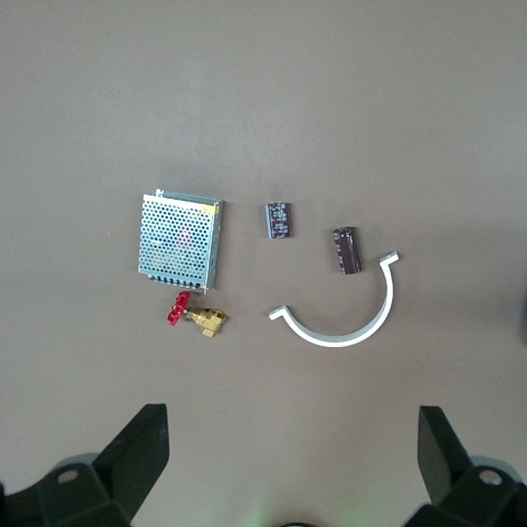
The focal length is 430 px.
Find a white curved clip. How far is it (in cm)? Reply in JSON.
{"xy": [344, 340], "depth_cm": 60.8}
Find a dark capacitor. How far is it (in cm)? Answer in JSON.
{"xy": [348, 251], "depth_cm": 57.5}
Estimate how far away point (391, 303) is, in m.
0.610
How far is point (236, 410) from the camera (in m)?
0.662
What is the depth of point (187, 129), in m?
0.580
